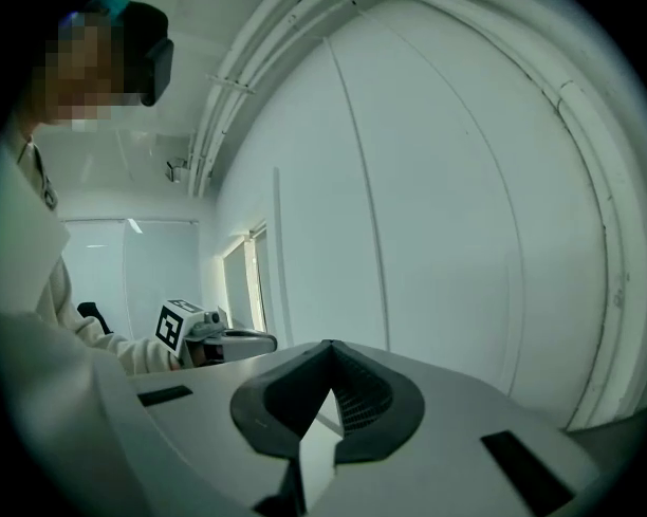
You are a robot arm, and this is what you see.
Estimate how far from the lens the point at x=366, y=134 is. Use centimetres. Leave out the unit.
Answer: 38.3
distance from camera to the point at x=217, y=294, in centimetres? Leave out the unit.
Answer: 207.4
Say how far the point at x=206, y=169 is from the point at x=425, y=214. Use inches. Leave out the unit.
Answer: 90.0
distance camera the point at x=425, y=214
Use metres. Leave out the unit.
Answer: 0.292
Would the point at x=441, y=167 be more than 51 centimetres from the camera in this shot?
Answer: No
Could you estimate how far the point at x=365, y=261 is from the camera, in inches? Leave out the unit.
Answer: 15.9
